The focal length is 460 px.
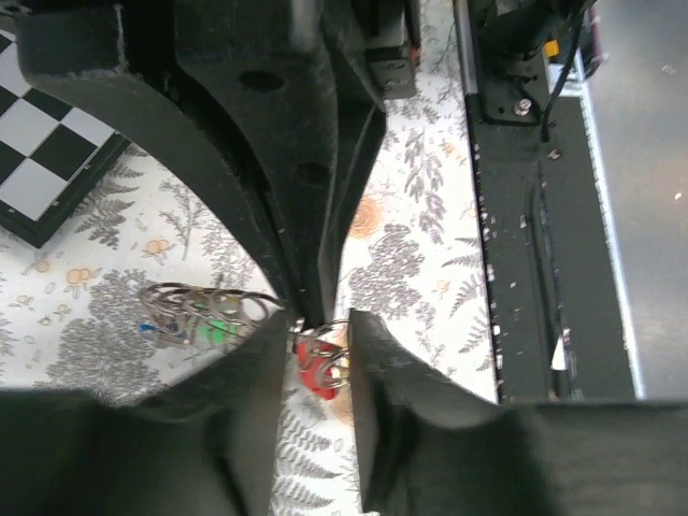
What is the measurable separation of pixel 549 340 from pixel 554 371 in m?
0.026

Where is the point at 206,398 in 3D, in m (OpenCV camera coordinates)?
(-0.023, 0.023, 0.076)

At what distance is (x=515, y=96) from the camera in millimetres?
444

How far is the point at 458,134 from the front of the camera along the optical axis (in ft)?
1.418

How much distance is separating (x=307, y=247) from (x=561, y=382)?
33.6 cm

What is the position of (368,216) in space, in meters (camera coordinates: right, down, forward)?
(0.020, -0.035, 0.392)

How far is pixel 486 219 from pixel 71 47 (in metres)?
0.382

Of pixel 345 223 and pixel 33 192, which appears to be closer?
pixel 345 223

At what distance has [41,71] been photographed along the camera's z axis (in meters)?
0.072

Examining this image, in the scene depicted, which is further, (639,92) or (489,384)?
(639,92)

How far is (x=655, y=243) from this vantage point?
0.439m

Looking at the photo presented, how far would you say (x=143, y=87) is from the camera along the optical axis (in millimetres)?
76

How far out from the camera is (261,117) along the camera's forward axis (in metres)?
0.084

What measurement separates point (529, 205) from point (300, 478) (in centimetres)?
30.2

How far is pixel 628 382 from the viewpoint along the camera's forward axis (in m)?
0.394

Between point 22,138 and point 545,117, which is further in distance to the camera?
point 545,117

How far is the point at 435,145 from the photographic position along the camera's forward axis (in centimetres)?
42.4
